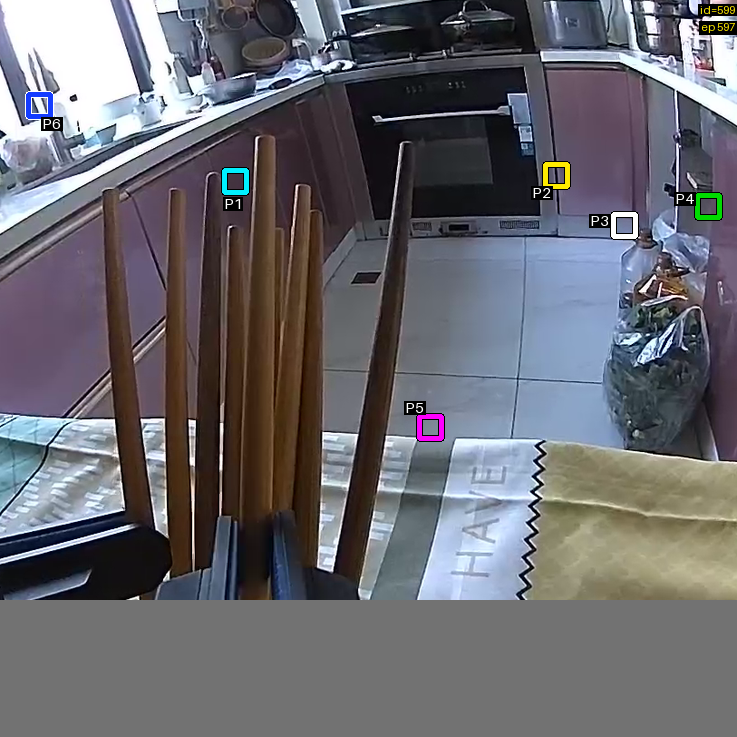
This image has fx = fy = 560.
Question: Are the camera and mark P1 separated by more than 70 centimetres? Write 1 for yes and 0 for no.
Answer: 1

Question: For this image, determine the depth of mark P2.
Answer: Roughly 224 centimetres.

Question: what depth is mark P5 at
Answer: Roughly 144 centimetres.

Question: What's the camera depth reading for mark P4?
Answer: Roughly 133 centimetres.

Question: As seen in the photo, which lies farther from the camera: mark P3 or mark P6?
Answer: Mark P3.

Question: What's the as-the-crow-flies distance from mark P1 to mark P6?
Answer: Roughly 76 centimetres.

